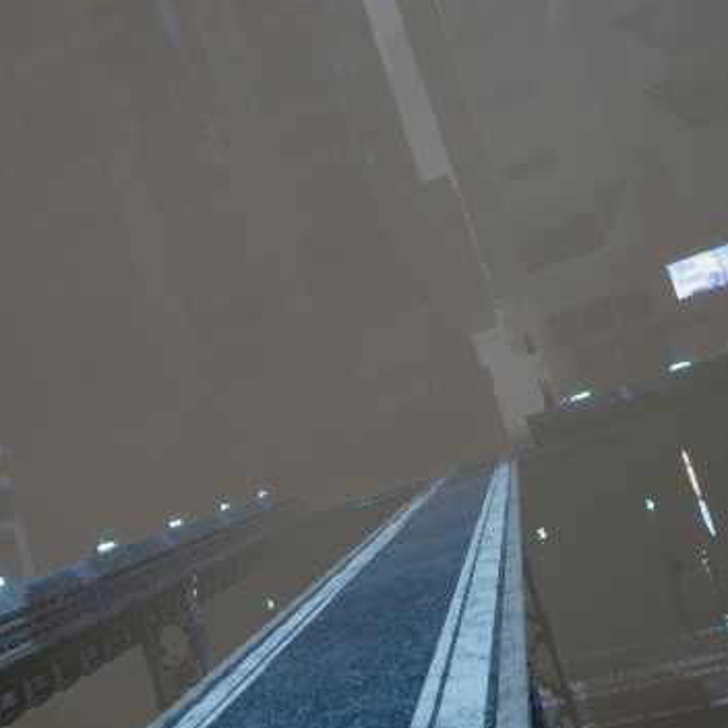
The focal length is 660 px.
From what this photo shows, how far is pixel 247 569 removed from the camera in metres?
35.8

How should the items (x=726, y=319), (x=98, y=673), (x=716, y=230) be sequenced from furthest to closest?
(x=716, y=230) → (x=726, y=319) → (x=98, y=673)

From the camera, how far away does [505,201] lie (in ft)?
182

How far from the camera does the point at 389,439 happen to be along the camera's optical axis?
55.8 m

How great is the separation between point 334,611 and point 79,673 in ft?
48.1

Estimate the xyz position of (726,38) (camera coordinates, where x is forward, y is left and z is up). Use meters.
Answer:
(52.85, -27.33, 24.33)

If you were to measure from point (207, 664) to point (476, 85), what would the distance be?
160 ft

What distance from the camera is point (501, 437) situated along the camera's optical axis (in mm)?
59322

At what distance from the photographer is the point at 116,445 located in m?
61.3

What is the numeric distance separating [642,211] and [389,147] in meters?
21.1

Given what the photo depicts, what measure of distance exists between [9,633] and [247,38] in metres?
55.9

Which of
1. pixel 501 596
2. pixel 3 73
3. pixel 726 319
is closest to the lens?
pixel 501 596

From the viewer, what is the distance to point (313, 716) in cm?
698

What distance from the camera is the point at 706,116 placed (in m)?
53.3

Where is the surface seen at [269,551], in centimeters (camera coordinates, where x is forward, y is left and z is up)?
(3949, 578, -1155)

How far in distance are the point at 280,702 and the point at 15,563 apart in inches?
2127

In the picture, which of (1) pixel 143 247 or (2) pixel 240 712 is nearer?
(2) pixel 240 712

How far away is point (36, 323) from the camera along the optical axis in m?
64.8

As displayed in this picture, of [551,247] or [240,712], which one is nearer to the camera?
[240,712]

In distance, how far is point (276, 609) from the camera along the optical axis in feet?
137

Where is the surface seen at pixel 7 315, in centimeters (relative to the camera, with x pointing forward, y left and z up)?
(6136, 3339, 432)

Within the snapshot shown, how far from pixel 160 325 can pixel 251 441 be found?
14.6 m

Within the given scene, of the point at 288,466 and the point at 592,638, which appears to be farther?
the point at 288,466
